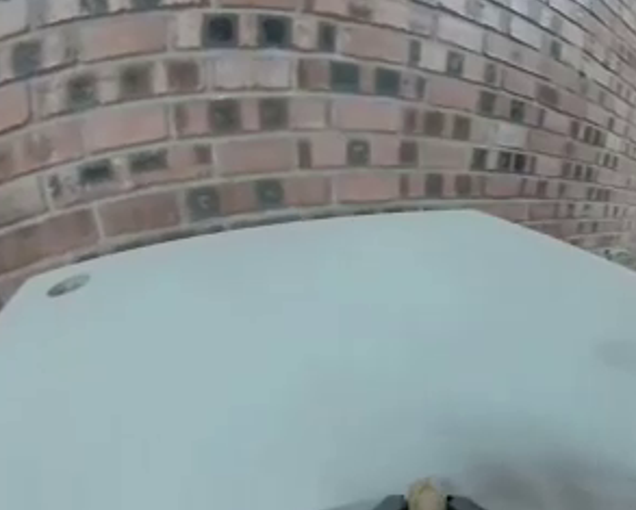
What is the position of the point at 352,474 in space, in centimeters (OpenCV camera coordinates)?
(1.1, 9.9, 12.9)

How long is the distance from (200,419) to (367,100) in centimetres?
53.0

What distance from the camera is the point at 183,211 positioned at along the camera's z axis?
1.662ft

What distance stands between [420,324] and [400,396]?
82 millimetres

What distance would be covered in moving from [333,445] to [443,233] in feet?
1.315

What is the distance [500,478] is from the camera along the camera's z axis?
0.360 feet

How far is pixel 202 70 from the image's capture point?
0.461 metres

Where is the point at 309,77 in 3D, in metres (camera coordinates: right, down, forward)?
(-0.024, -0.272, 0.508)

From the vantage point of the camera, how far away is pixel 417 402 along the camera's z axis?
165mm

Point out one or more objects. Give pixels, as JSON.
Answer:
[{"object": "brick wall", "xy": [207, 20]}]

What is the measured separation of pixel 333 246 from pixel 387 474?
0.322 m

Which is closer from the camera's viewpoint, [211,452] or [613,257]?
[211,452]

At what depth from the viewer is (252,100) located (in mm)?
495

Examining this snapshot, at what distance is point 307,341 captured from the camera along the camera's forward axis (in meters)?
0.233

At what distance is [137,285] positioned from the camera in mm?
358

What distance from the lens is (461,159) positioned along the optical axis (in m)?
0.640

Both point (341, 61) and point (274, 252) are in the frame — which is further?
point (341, 61)

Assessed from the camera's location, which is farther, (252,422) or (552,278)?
(552,278)
